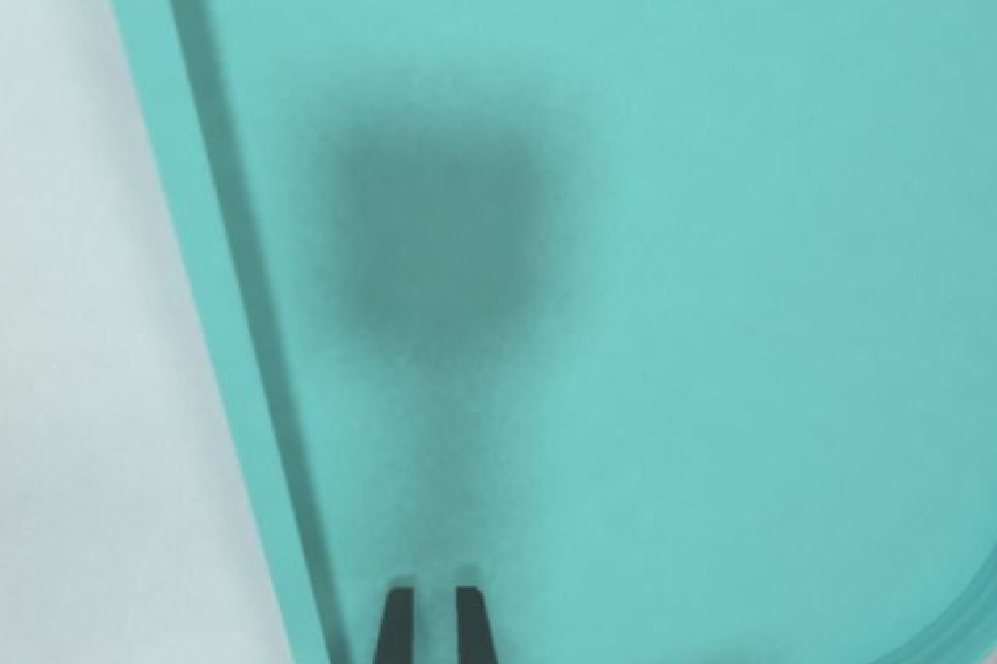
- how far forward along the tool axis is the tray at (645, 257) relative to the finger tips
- 0.015m
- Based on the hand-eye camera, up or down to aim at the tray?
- up
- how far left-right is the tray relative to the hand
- 0.030m right
